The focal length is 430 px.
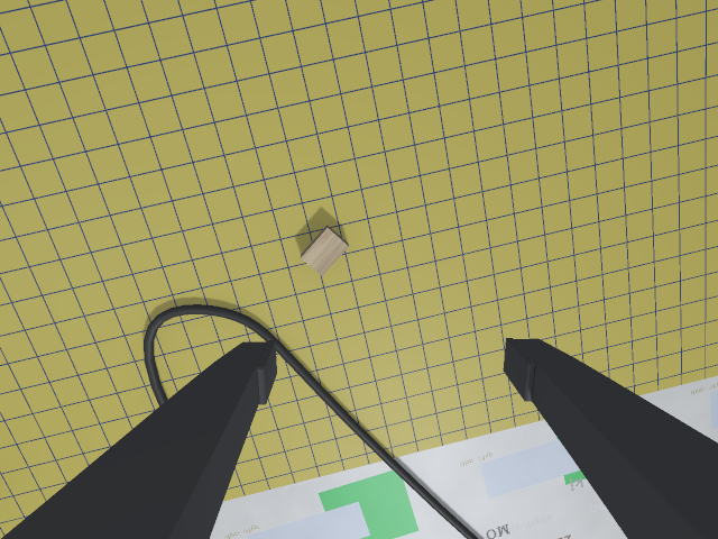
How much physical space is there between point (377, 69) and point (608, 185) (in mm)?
178

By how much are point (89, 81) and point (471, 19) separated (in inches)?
9.12

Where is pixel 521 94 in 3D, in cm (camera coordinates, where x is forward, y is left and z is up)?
(27.8, -10.5, 11.2)

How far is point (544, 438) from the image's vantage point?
0.35m

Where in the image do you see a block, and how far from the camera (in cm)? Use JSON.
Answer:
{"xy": [324, 250], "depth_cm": 27.9}

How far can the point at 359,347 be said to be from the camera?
1.027 ft

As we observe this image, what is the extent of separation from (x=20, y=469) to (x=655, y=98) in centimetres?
51.4

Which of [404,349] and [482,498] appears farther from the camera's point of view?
[482,498]

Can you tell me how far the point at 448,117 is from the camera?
0.910ft

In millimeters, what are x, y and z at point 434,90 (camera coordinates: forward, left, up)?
(272, -48, 113)

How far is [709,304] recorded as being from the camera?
1.086ft

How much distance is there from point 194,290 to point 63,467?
0.558 feet

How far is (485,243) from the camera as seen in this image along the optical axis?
0.30 meters

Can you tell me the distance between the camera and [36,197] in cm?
26.7

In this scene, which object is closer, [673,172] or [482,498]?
[673,172]

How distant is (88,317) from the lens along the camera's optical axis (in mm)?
289

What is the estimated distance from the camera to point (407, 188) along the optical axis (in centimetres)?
28.7
